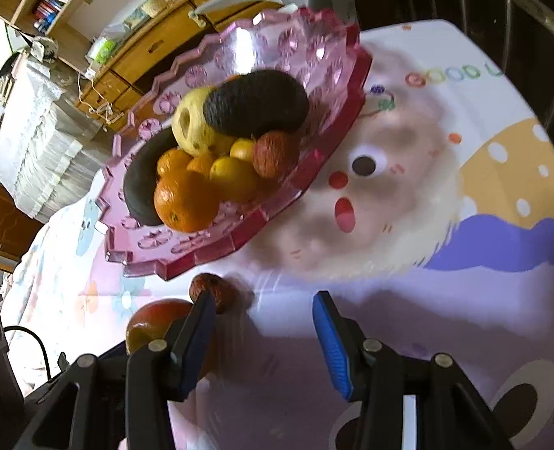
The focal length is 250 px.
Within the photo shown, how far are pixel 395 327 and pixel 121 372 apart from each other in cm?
13.8

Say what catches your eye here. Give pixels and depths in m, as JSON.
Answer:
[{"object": "bowl", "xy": [255, 231], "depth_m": 0.109}]

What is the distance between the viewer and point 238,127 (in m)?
0.152

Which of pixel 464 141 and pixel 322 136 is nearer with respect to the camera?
pixel 322 136

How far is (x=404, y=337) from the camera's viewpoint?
0.402ft

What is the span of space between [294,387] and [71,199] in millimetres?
1982

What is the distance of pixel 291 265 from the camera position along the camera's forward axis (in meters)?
0.171

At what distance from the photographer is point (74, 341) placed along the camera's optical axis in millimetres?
287

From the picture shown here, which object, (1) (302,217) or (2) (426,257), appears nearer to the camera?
(2) (426,257)

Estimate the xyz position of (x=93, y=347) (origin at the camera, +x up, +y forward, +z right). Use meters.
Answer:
(-0.170, 0.252, -0.252)

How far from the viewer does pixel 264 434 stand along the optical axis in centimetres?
13.3

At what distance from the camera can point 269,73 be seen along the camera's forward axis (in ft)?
0.479

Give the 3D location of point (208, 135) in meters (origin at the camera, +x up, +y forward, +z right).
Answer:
(0.069, 0.182, -0.052)

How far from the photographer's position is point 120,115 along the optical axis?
3.467 ft

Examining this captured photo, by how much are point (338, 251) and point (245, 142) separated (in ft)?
0.343

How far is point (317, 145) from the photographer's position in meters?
0.109

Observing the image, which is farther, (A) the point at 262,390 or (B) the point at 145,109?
(B) the point at 145,109

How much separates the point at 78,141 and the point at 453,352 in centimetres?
161.6
